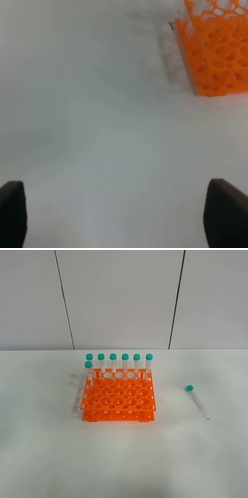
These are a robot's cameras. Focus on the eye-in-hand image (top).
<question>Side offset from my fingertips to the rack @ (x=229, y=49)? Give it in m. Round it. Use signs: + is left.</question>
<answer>-0.17</answer>
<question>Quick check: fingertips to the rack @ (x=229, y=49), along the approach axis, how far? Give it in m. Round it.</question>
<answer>0.26</answer>
